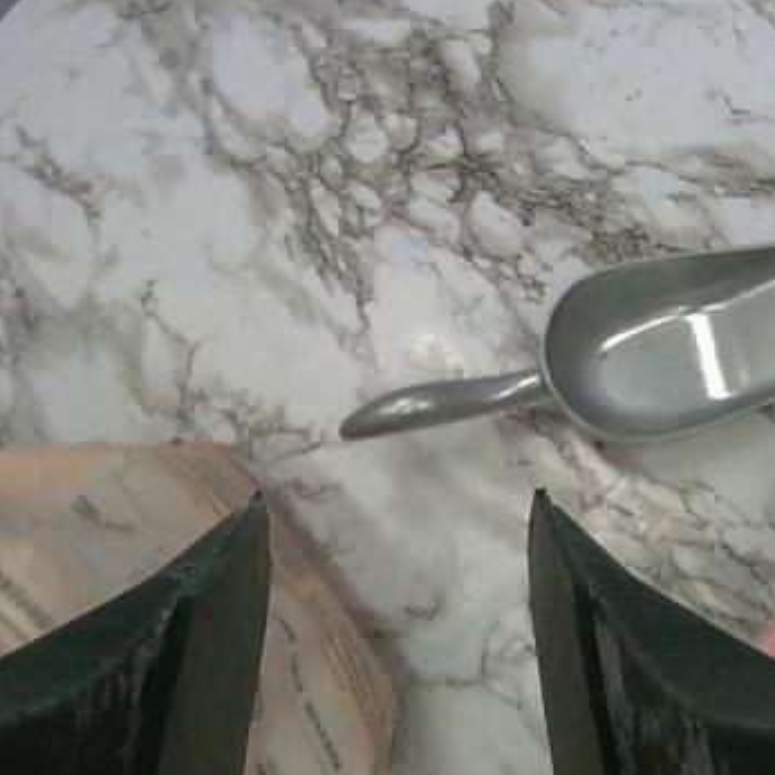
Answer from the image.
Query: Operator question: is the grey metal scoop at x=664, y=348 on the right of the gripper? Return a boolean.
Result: True
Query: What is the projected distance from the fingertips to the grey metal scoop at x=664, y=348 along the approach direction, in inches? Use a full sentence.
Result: The fingertips would draw even with the grey metal scoop at x=664, y=348 after a forward move of 7.9 in.
